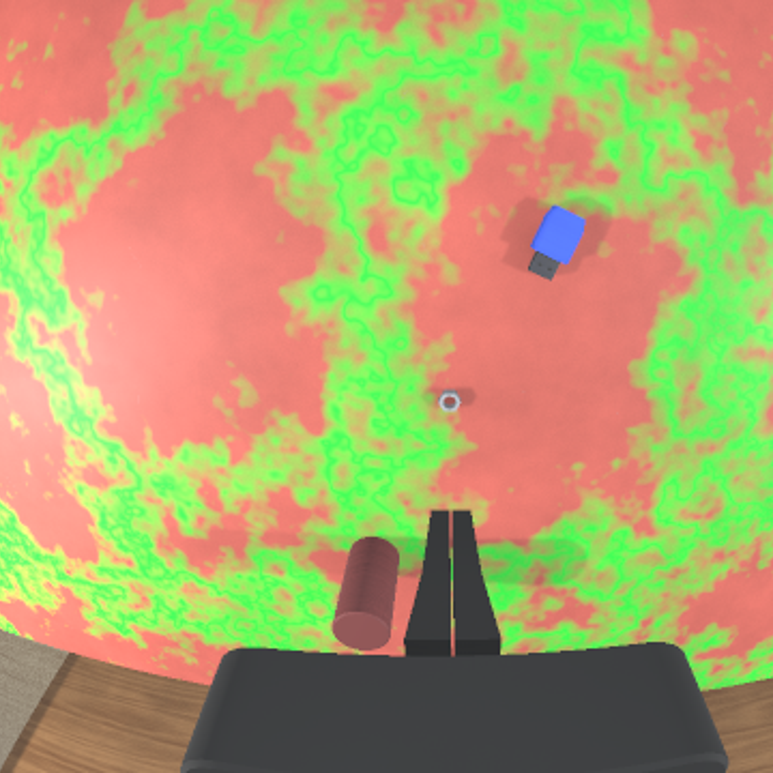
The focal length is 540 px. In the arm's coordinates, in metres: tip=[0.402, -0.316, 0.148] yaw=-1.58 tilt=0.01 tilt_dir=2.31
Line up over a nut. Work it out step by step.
Nut: at (449, 406)
Spot straight below the gripper: (451, 409)
Error right in the picture ≈ 0.000 m
Error up in the picture ≈ 0.003 m
Picture right, in the arm's axes = (cos(yaw), sin(yaw)) = (cos(-1.58), sin(-1.58)) = (-0.009, -1.000)
Picture up, in the arm's axes = (-sin(yaw), cos(yaw)) = (1.000, -0.009)
Move = error right × picture right + error up × picture up = 0.000 × (-0.009, -1.000) + 0.003 × (1.000, -0.009) = (0.003, 0.000) m
New position = tip + move = (0.402, -0.316) + (0.003, 0.000) = (0.405, -0.316) m
Distance to move = √(0.003² + 0.000²) = 0.003 m
Lined up before moving (within 0.02 m)? 0.003 < 0.02, so yes
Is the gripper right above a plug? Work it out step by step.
Plug: at (555, 241)
Spot straight below the gripper: (451, 409)
Error right in the picture ≈ 0.047 m
Error up in the picture ≈ 0.085 m
Picture right, in the arm's axes = (cos(yaw), sin(yaw)) = (cos(-1.58), sin(-1.58)) = (-0.009, -1.000)
Picture up, in the arm's axes = (-sin(yaw), cos(yaw)) = (1.000, -0.009)
Move = error right × picture right + error up × picture up = 0.047 × (-0.009, -1.000) + 0.085 × (1.000, -0.009) = (0.085, -0.048) m
New position = tip + move = (0.402, -0.316) + (0.085, -0.048) = (0.487, -0.364) m
Distance to move = √(0.085² + (-0.048)²) = 0.098 m
Lined up (within 0.02 m)? 0.098 ≥ 0.02, so no
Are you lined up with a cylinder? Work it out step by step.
Cylinder: at (368, 595)
Spot straight below the gripper: (451, 409)
Error right in the picture ≈ -0.042 m
Error up in the picture ≈ -0.080 m
Picture right, in the arm's axes = (cos(yaw), sin(yaw)) = (cos(-1.58), sin(-1.58)) = (-0.009, -1.000)
Picture up, in the arm's axes = (-sin(yaw), cos(yaw)) = (1.000, -0.009)
Move = error right × picture right + error up × picture up = -0.042 × (-0.009, -1.000) + (-0.080) × (1.000, -0.009) = (-0.080, 0.043) m
New position = tip + move = (0.402, -0.316) + (-0.080, 0.043) = (0.322, -0.273) m
Distance to move = √((-0.080)² + 0.043²) = 0.091 m
Lined up (within 0.02 m)? 0.091 ≥ 0.02, so no
